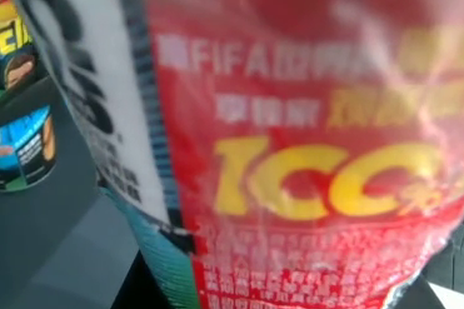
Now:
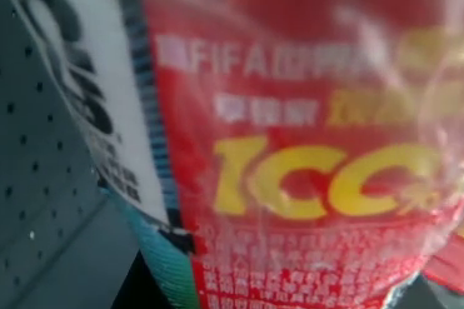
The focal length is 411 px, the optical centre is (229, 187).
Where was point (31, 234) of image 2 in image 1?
out of view
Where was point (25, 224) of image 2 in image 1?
out of view
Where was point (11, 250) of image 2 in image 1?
out of view
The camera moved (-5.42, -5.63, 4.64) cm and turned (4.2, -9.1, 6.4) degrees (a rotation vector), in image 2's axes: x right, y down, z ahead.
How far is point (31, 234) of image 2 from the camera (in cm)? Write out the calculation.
In image 1: out of view, so can't triangulate
Estimated depth ≈ 30.1 cm
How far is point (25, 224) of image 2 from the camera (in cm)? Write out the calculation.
In image 1: out of view, so can't triangulate
Estimated depth ≈ 28.9 cm
